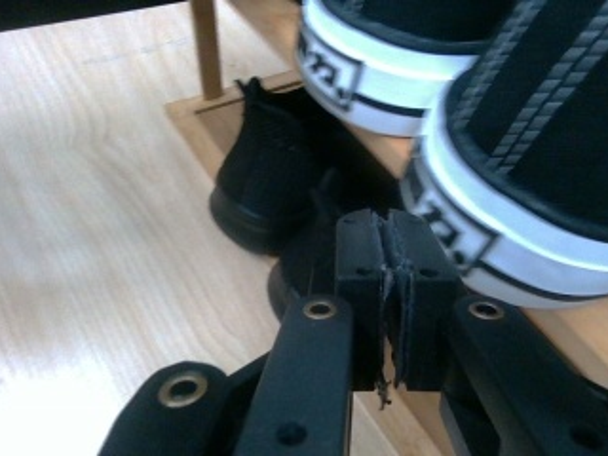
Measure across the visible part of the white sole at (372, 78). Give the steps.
Actual size ≈ 2.8 cm
Endpoints: (356, 125), (385, 42)
Size in pixels = √((385 - 356)² + (125 - 42)²) = 88 px
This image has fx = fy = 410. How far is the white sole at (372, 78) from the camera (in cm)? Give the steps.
Distance from the camera = focal length × actual size / size in pixels = 410 × 2.8 / 88 = 13.0 cm
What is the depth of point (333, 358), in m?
0.062
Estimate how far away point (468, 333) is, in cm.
6.7
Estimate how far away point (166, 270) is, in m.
0.303
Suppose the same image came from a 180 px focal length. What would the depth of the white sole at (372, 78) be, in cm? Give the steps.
Distance from the camera = focal length × actual size / size in pixels = 180 × 2.8 / 88 = 5.7 cm
